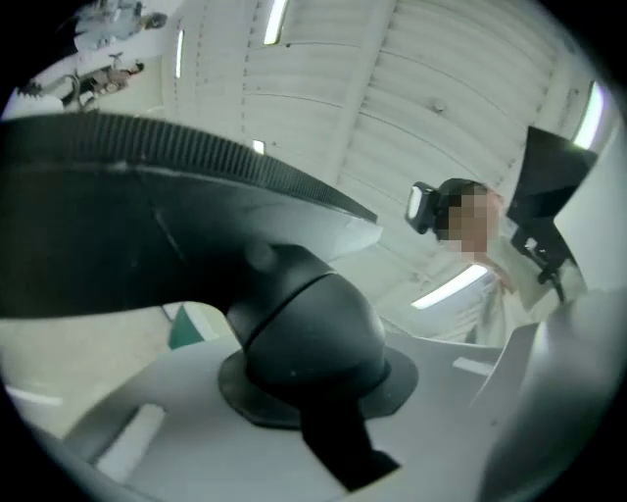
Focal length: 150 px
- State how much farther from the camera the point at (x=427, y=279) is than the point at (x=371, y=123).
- That's about 0.72 meters.
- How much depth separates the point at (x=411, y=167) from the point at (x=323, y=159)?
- Just about 0.48 meters.
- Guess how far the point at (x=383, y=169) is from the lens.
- I'd estimate 1.46 meters.
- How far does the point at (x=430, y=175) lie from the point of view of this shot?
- About 1.22 meters from the camera.
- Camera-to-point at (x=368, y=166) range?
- Estimated at 1.53 meters.
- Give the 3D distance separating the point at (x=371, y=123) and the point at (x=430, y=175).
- Best guess: 0.84 meters.
